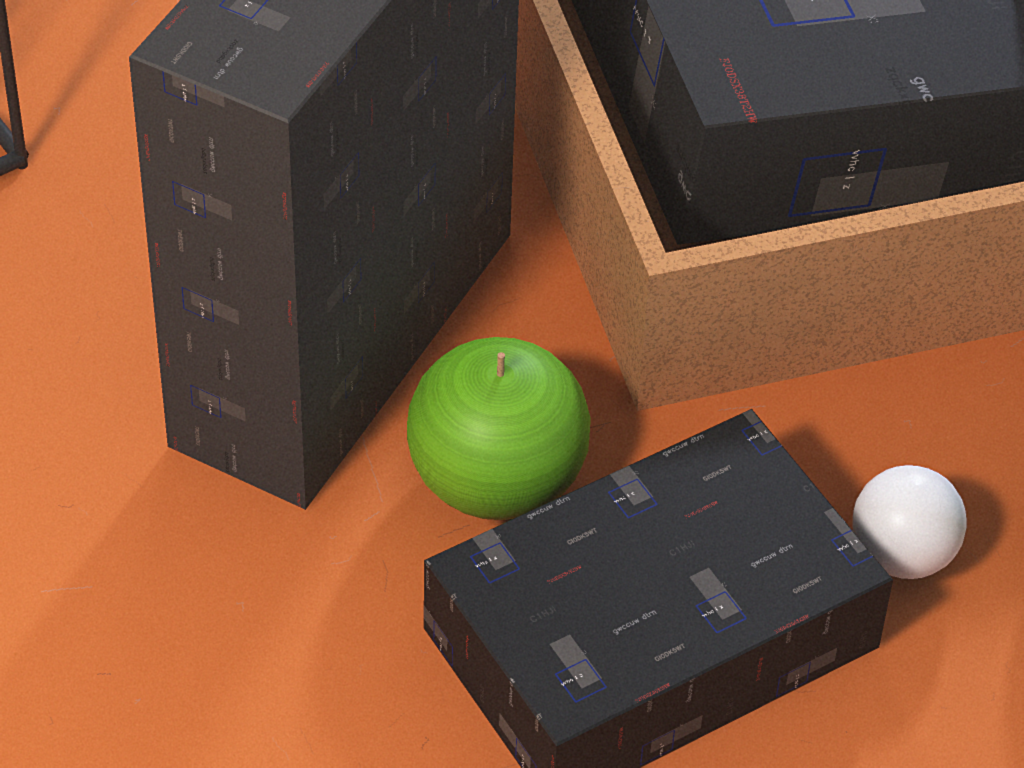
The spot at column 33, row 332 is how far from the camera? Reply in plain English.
Approximately 113.9 centimetres.

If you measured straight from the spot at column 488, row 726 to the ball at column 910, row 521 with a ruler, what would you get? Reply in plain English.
About 16.2 centimetres.

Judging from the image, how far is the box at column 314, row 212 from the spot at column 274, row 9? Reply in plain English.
They're about 6.7 centimetres apart.

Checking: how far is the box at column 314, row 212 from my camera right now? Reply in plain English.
98.4 centimetres, roughly.

